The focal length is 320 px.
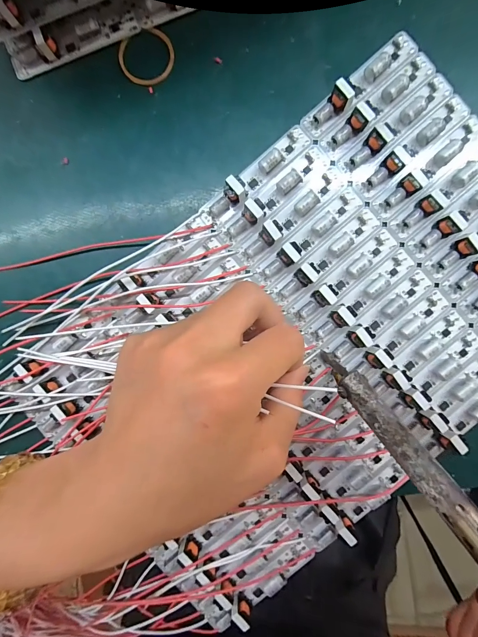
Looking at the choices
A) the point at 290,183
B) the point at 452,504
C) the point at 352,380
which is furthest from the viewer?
the point at 290,183

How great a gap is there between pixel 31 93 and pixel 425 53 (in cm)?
22.4

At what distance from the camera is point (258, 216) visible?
168 millimetres

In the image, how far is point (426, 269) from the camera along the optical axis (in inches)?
7.06

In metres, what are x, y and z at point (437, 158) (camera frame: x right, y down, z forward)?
(0.109, -0.089, 0.175)

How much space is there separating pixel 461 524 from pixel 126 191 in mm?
220

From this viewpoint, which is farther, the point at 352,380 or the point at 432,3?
the point at 432,3

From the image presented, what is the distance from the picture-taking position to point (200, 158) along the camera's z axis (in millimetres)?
183

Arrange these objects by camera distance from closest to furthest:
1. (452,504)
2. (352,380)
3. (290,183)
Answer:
(452,504)
(352,380)
(290,183)

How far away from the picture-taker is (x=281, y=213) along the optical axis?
0.589ft

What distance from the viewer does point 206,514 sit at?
0.400 ft

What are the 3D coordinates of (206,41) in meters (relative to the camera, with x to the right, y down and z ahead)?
(-0.018, -0.156, 0.179)

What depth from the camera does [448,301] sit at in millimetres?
179

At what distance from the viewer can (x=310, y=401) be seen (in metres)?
0.182

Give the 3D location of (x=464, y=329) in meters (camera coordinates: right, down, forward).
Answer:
(0.127, 0.006, 0.179)

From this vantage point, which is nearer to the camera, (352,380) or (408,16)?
(352,380)

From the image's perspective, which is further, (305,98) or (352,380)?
(305,98)

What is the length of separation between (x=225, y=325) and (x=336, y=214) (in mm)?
100

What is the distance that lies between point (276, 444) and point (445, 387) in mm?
114

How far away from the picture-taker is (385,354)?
16.8cm

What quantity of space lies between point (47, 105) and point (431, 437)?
29.1 cm

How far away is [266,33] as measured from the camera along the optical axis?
17.8 cm

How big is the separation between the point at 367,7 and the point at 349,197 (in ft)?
0.351
